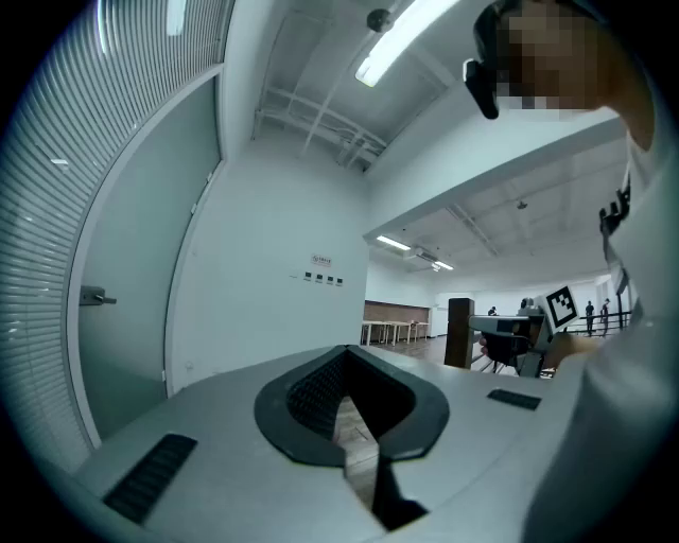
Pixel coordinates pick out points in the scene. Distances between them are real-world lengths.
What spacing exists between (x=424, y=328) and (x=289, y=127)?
7926mm

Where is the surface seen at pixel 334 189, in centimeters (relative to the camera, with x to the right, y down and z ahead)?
(-10.1, -118.4, 220.8)

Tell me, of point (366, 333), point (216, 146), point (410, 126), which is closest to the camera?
point (216, 146)

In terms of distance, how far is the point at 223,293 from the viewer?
4.369ft

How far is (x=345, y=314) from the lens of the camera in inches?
76.06

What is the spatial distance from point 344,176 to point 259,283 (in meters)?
2.038

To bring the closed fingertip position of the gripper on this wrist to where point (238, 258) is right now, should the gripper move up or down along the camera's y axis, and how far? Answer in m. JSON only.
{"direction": "up", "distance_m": 0.169}

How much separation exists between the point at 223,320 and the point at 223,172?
60.82 inches

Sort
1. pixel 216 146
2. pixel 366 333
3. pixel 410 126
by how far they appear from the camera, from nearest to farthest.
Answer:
1. pixel 216 146
2. pixel 410 126
3. pixel 366 333

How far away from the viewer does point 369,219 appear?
225.2 centimetres

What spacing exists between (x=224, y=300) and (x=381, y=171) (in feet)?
8.918

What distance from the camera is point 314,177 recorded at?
2.076 m

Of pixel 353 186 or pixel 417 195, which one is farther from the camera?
pixel 353 186

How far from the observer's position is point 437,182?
130.2cm

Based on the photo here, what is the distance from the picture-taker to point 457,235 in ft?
14.239

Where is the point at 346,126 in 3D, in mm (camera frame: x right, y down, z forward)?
(69, -2084, 1874)

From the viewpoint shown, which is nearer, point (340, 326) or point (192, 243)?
point (192, 243)

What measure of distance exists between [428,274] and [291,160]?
6985 mm

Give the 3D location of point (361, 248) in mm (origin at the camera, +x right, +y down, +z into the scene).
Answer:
(278, -299, 2243)

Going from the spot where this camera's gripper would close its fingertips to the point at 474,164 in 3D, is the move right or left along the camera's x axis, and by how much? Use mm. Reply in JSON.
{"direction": "right", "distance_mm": 1092}

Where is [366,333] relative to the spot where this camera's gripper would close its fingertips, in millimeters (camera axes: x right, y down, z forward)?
(802, 2028, 4866)

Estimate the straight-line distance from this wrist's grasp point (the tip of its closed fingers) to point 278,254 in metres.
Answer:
1.720

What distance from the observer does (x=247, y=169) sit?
162.3 centimetres

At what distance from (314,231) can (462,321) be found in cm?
172.8

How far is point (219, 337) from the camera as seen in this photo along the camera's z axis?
1.242 meters

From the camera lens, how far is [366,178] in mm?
2575

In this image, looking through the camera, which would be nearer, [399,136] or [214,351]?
[214,351]
